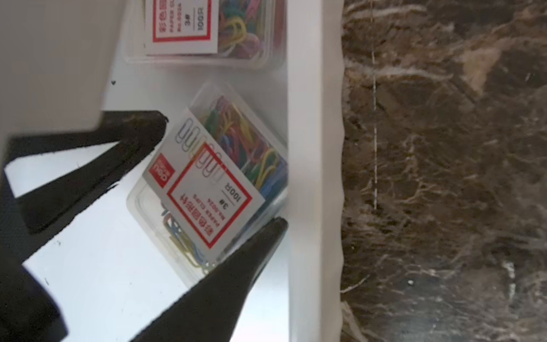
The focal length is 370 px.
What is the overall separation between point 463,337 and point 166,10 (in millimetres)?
165

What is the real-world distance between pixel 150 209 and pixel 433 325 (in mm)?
139

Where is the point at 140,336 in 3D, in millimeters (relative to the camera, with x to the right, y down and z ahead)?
(-30, 35, 85)

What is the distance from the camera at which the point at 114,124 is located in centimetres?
14.2

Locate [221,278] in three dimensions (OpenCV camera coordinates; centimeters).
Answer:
(-1.4, 2.9, 10.6)

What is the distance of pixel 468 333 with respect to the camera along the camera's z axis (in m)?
0.130

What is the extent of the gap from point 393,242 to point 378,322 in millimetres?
33

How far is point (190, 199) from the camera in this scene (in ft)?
0.490

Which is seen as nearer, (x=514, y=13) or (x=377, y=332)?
(x=514, y=13)

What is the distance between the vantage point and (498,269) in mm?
124

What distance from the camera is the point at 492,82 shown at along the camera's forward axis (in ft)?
0.405

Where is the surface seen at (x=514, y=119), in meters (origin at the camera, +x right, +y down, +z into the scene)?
(0.084, -0.017, 0.121)

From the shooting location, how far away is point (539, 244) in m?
0.118

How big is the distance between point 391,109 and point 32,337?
0.127 metres

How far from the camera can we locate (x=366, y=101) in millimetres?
144

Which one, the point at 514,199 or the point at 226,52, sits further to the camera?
the point at 226,52

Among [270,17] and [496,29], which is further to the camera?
[270,17]

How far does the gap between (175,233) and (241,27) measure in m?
0.082

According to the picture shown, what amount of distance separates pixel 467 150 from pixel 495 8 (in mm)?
46

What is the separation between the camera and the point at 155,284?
194 mm

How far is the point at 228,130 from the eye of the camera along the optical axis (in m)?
0.145
